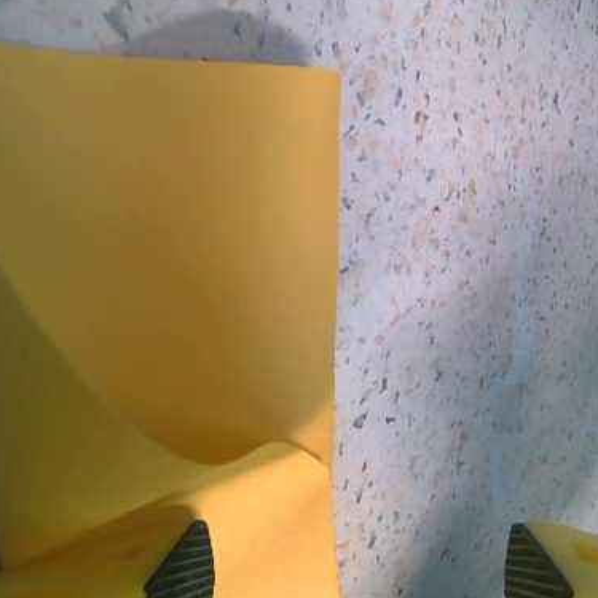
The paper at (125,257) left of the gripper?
Yep.

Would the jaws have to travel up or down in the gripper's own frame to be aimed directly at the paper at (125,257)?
Up.

